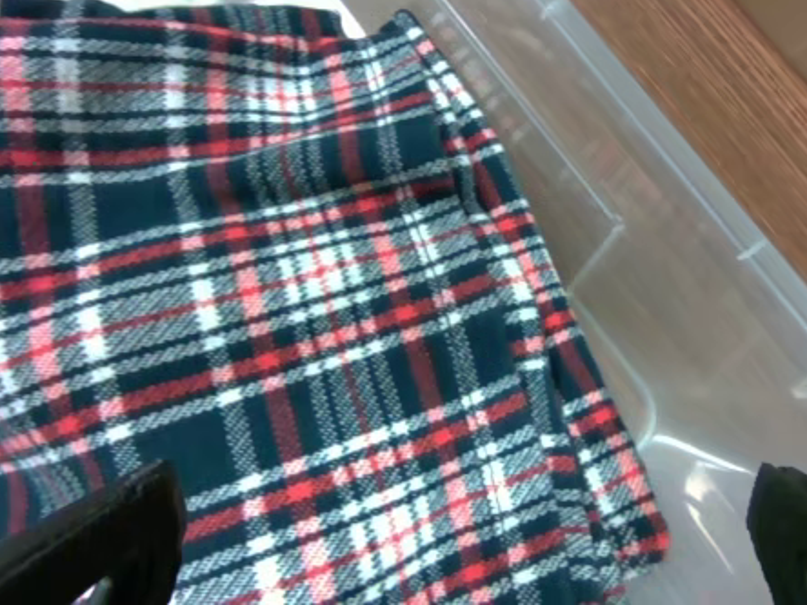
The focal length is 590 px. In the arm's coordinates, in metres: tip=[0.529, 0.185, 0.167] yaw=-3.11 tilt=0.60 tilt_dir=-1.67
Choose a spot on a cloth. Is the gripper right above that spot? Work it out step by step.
Cloth: pixel (233, 278)
Where the gripper would land: (458, 439)
Gap right in the image ≈ -0.064 m
Gap up in the image ≈ 0.044 m
Image right, in the arm's axes = (cos(yaw), sin(yaw)) = (cos(-3.11), sin(-3.11)) = (-1.000, -0.032)
Image up, in the arm's axes = (-sin(yaw), cos(yaw)) = (0.032, -1.000)
Move = gap right × image right + gap up × image up = -0.064 × (-1.000, -0.032) + 0.044 × (0.032, -1.000) = (0.065, -0.042) m
Goal = tip + move = (0.529, 0.185) + (0.065, -0.042) = (0.594, 0.143) m
Length of the move = √(0.065² + (-0.042)²) = 0.077 m
Lined up (within 0.02 m)? 0.077 ≥ 0.02, so no
